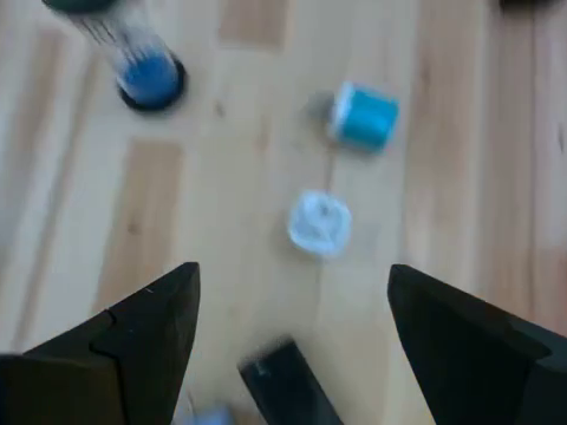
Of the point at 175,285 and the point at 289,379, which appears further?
the point at 289,379

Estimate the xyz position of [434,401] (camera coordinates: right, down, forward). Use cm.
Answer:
(3.3, 4.2, 8.6)

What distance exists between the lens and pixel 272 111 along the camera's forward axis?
0.251 meters

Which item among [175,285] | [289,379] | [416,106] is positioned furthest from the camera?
[416,106]

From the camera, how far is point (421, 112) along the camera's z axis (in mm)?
252

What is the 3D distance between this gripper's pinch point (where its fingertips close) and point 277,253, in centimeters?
12.4

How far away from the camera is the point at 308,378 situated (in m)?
0.205

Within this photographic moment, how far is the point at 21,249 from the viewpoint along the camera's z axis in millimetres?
231

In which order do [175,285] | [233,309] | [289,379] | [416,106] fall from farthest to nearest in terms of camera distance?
[416,106], [233,309], [289,379], [175,285]

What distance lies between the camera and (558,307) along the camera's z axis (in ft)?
0.751

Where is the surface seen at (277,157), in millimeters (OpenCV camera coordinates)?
(-5, -35, 245)

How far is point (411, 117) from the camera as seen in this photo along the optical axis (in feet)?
0.824

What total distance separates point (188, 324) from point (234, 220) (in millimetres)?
146

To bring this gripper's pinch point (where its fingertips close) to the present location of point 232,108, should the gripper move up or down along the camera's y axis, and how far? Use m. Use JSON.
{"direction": "up", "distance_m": 0.088}

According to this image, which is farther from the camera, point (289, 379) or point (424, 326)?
point (289, 379)

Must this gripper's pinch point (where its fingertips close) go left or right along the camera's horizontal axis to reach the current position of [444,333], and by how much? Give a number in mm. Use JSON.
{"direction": "right", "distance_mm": 30}

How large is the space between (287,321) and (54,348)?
0.177 metres

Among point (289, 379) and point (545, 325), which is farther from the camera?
point (545, 325)

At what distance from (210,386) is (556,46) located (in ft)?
1.008

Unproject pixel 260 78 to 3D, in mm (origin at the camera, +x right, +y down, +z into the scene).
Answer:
(-16, -89, 256)

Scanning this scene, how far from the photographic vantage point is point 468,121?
251 mm

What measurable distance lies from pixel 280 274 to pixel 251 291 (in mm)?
20

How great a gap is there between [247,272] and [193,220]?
0.154ft

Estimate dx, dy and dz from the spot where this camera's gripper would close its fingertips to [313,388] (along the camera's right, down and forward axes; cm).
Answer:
(1.2, 7.5, 9.4)

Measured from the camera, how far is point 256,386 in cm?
20.2

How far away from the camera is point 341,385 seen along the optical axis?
219 millimetres

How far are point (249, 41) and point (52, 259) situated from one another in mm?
192
